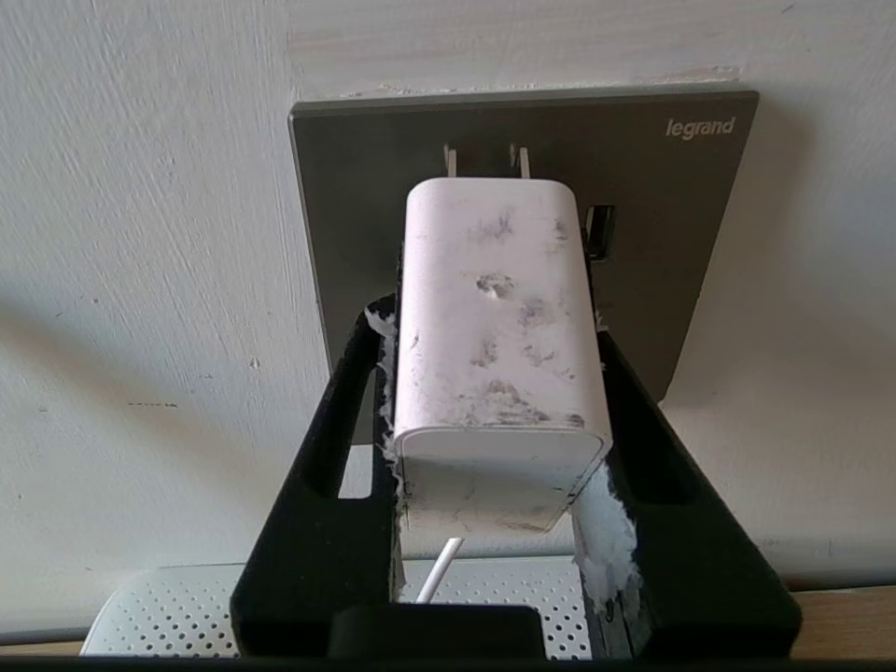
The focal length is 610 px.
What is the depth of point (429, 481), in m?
0.094
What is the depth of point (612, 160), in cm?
11.6
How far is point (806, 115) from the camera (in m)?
0.121
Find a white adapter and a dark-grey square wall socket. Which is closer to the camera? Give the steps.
White adapter: pixel (500, 398), depth: about 8.4 cm
Dark-grey square wall socket: pixel (641, 146), depth: about 11.4 cm
Comparison: 8.4 < 11.4
Closer to the camera: white adapter
